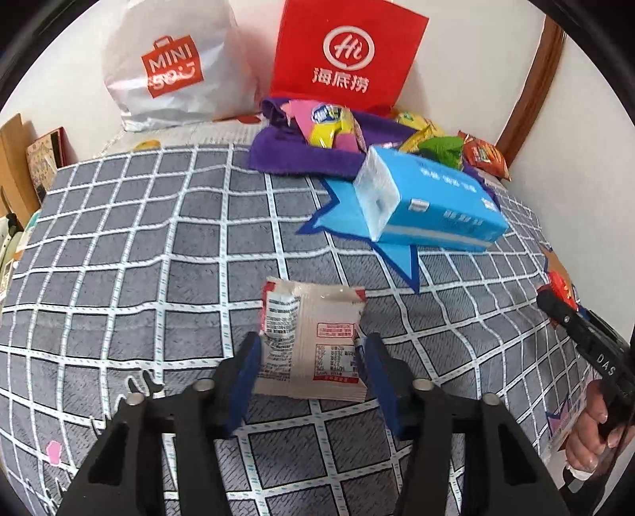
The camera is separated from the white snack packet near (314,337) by 0.132 metres.
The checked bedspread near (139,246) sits 0.157 metres from the camera.
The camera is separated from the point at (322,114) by 0.230 metres.
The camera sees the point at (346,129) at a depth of 0.230 metres.
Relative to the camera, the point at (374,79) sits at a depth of 0.310 metres.
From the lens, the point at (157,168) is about 0.209 metres away.
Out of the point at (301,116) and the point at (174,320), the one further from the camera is the point at (301,116).
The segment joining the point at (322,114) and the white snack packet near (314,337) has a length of 0.236 metres.
